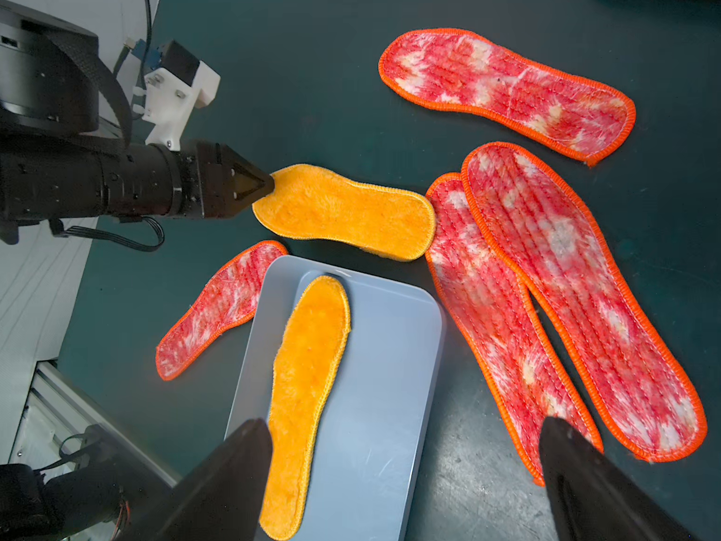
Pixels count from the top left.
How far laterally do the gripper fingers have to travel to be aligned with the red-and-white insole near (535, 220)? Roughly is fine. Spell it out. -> Right by one hundred eight millimetres
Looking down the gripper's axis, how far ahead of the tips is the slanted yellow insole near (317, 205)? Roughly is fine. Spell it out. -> Two hundred sixty-two millimetres
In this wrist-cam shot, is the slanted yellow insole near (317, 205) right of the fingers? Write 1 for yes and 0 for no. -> 0
